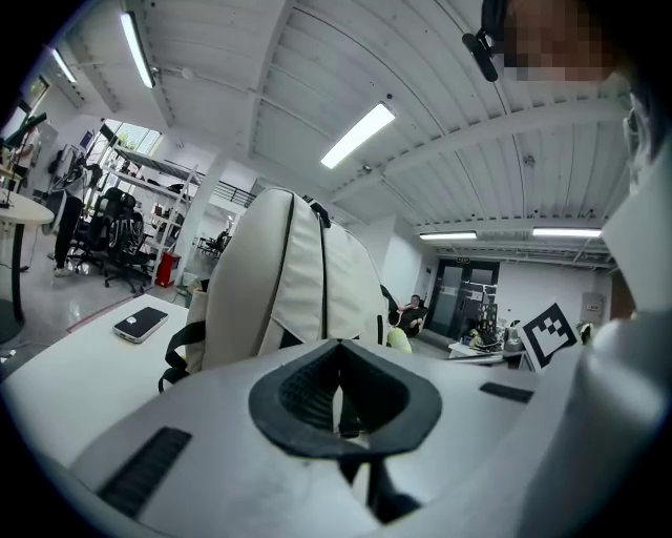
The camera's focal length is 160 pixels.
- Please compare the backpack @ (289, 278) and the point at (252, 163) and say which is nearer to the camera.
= backpack @ (289, 278)
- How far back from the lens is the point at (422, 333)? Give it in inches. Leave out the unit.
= 153.8
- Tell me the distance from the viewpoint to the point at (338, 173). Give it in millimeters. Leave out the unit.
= 2628
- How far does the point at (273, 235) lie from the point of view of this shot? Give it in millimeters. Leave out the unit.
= 215
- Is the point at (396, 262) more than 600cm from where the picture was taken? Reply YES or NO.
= NO
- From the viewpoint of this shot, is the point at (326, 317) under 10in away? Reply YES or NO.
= YES
